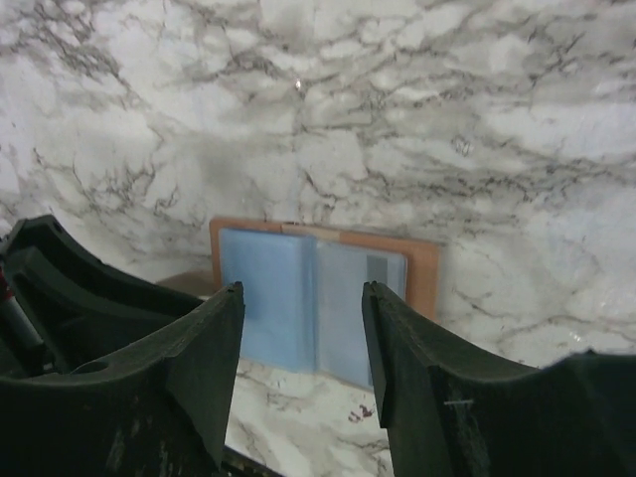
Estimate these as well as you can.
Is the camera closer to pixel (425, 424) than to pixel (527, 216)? yes
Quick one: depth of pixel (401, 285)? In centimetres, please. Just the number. 21
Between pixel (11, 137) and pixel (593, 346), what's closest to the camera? pixel (593, 346)
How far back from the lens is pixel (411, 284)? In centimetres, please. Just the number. 21
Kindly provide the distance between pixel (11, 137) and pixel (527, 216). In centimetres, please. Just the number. 44
